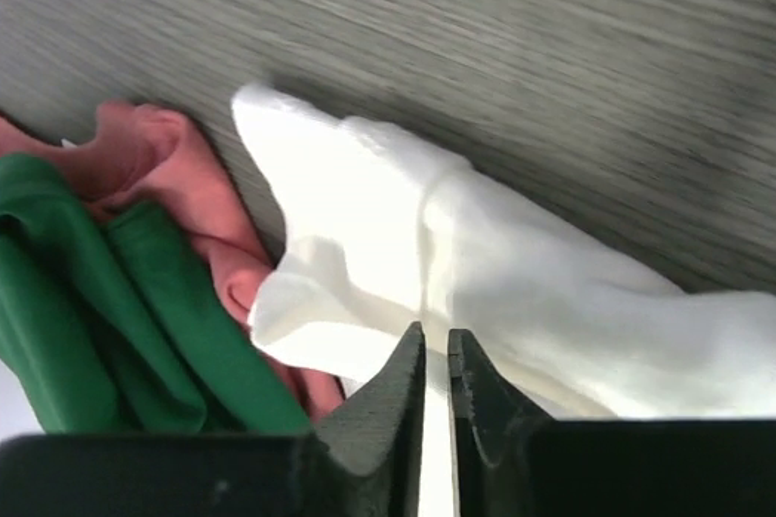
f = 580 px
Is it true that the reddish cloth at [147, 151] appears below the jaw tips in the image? no
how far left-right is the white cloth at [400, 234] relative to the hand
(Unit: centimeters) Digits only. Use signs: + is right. -0.9
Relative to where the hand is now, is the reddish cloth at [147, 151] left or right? left
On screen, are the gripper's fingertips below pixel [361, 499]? no
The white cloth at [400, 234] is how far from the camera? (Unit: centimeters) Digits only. 14.0
